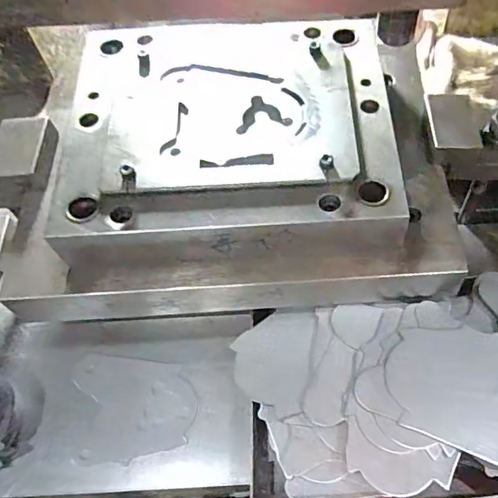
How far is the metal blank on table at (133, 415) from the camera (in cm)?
56.2
